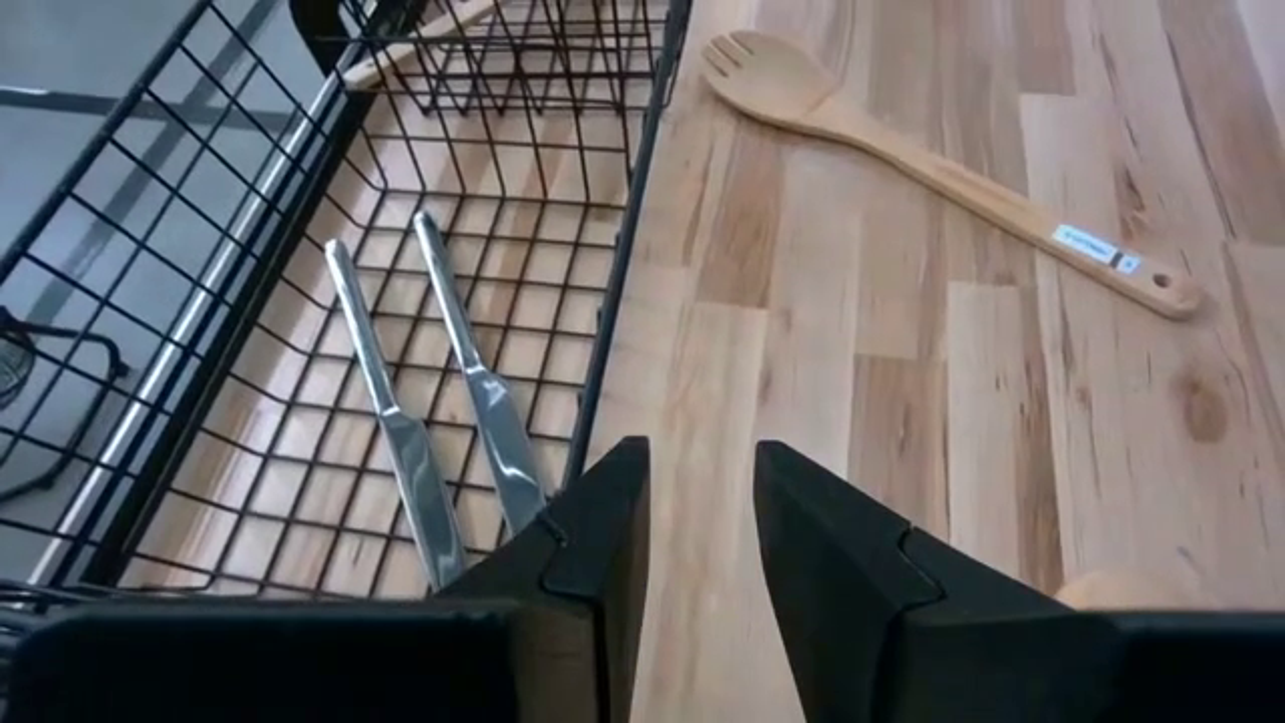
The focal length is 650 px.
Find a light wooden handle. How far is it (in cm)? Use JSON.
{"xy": [1153, 282], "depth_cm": 31.2}
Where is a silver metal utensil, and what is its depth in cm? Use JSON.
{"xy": [426, 501], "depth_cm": 29.3}
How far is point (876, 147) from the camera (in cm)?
36.9
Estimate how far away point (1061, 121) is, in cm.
37.6
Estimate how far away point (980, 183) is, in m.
0.350
